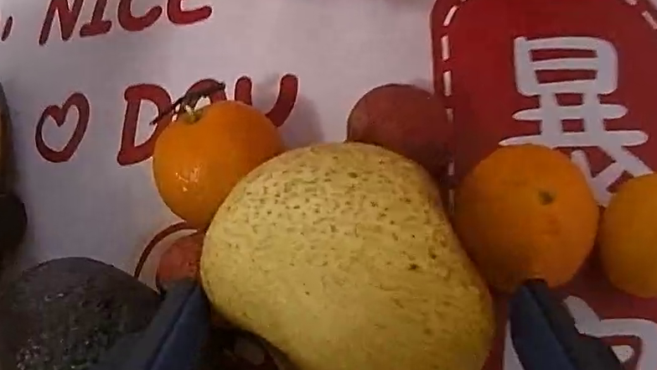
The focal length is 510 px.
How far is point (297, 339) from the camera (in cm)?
9.4
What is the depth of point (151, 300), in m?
0.130
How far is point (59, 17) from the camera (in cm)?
20.1
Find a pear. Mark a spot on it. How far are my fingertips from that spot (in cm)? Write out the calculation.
Where the fingertips would meet: at (365, 291), depth ~ 12.9 cm
Pear: at (350, 286), depth ~ 9.2 cm
Forward = object depth - fingertip depth = 9.2 - 12.9 = -3.7 cm
Right of the fingertips ~ -0.3 cm
Down from the fingertips ~ -1.1 cm
Distance = sqrt(forward**2 + right**2 + down**2) = sqrt((-3.7)**2 + (-0.3)**2 + (-1.1)**2) = 3.9 cm
